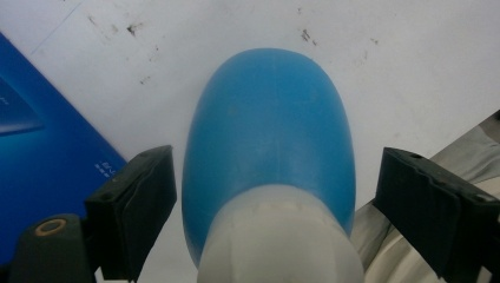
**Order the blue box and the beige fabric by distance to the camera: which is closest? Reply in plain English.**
The blue box is nearer the lens.

